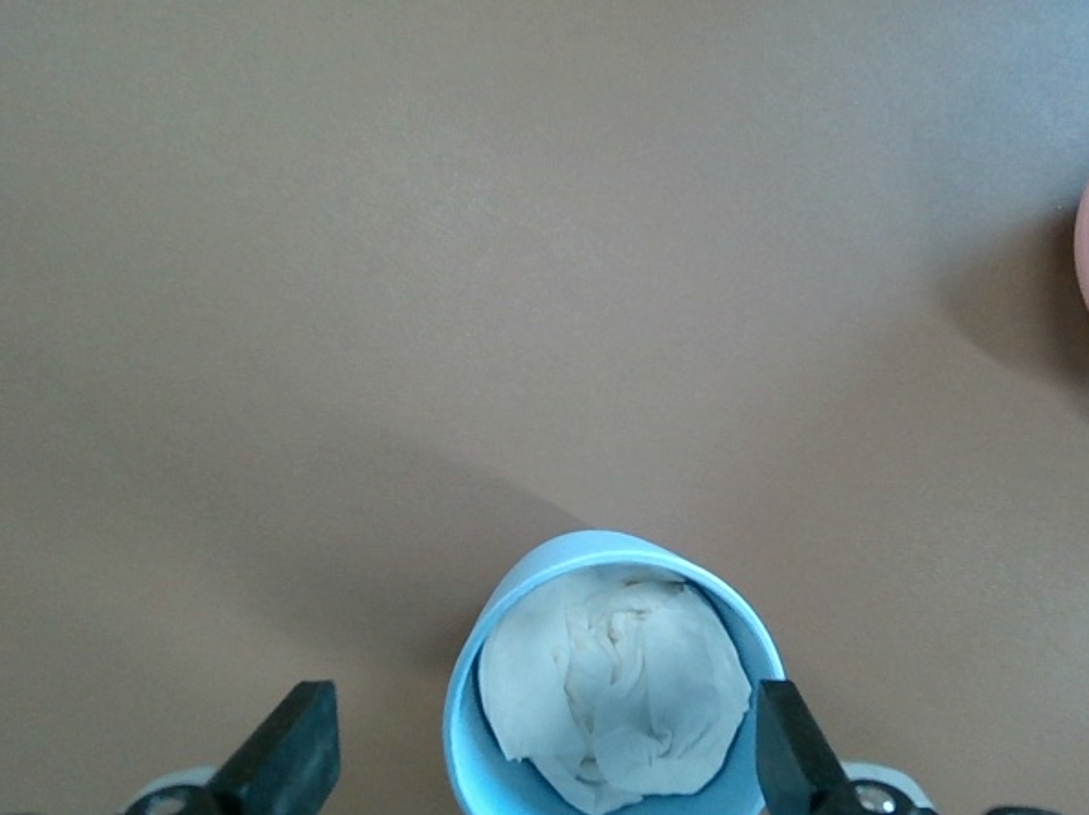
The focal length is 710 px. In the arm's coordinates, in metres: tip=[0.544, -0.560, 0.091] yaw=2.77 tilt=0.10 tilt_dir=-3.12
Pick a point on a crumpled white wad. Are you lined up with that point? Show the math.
Crumpled white wad: pixel (616, 696)
Where the gripper would land: (546, 661)
Gap right in the image ≈ 0.018 m
Gap up in the image ≈ -0.010 m
Image right, in the arm's axes = (cos(yaw), sin(yaw)) = (cos(2.77), sin(2.77)) = (-0.932, 0.363)
Image up, in the arm's axes = (-sin(yaw), cos(yaw)) = (-0.363, -0.932)
Move = gap right × image right + gap up × image up = 0.018 × (-0.932, 0.363) + (-0.010) × (-0.363, -0.932) = (-0.013, 0.016) m
Target = tip + move = (0.544, -0.560) + (-0.013, 0.016) = (0.531, -0.544) m
Distance to move = √((-0.013)² + 0.016²) = 0.021 m
Lined up (within 0.02 m)? 0.021 ≥ 0.02, so no
